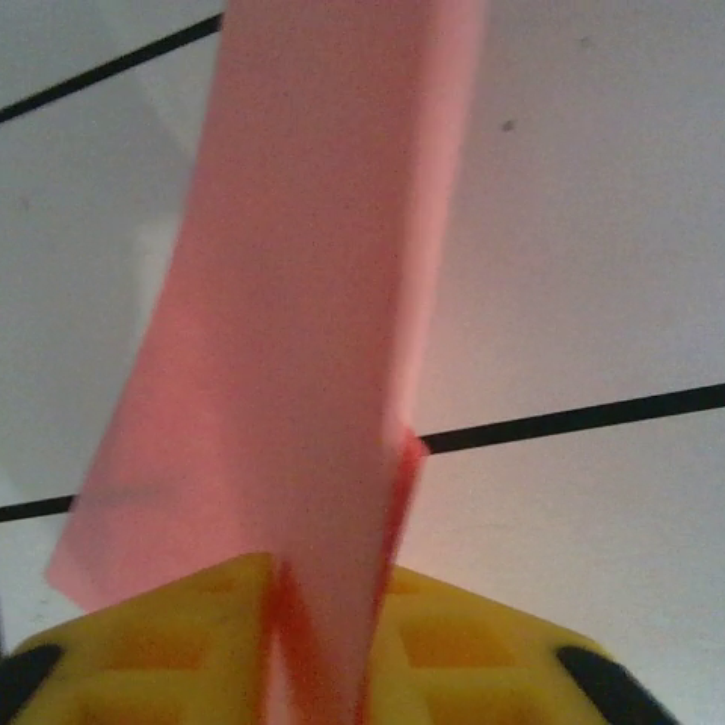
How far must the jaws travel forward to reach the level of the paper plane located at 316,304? About 0.045 m.
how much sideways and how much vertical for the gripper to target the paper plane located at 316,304 Right 0.002 m, then up 0.030 m.
